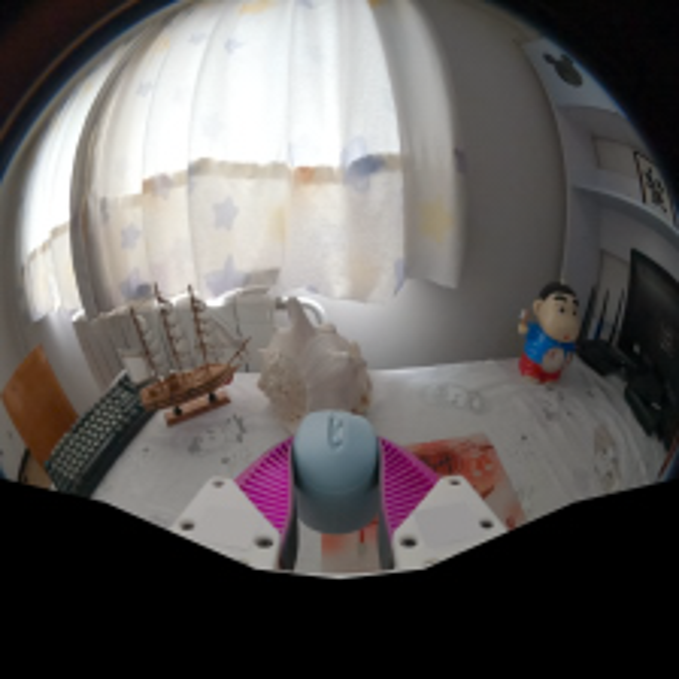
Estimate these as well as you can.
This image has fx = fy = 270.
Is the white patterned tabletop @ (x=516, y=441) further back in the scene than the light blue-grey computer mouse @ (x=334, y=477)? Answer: yes
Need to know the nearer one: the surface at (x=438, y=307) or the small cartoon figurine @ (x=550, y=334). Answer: the small cartoon figurine @ (x=550, y=334)
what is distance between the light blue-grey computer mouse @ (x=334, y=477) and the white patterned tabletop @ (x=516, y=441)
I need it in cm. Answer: 38.4 cm
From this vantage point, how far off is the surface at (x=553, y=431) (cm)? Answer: 33.2 cm
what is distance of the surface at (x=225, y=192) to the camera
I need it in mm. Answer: 508 mm
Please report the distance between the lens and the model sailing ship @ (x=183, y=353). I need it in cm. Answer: 35.4 cm
